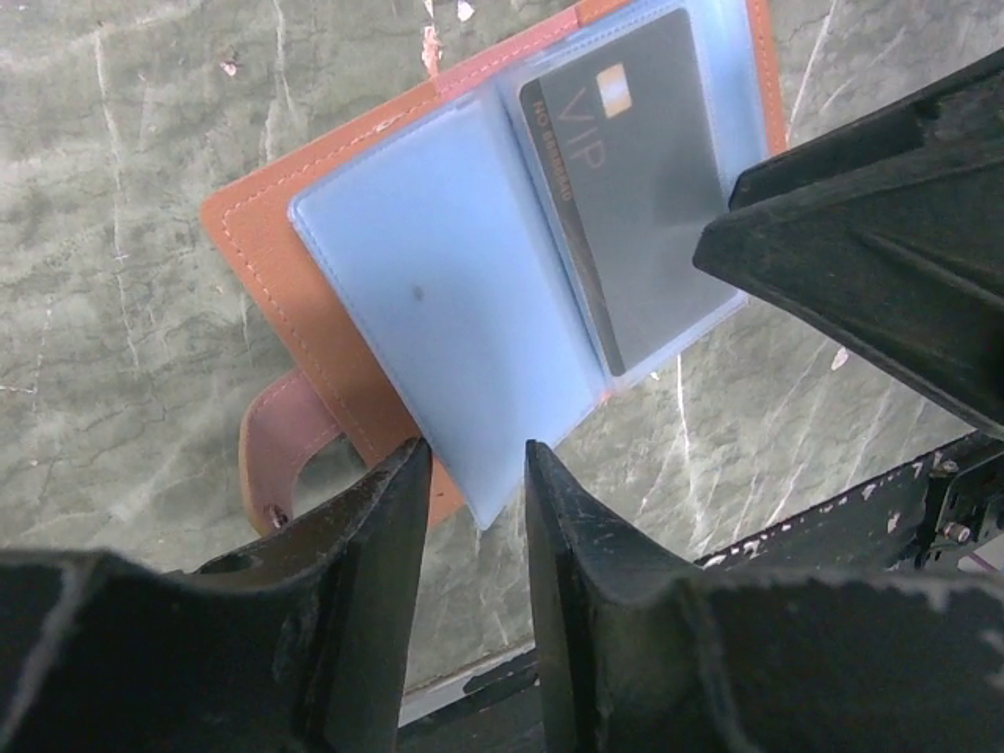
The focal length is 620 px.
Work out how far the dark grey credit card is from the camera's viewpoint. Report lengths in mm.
156 millimeters

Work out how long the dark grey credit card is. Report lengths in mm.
84 millimeters

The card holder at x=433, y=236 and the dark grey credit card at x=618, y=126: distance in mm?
58 millimeters

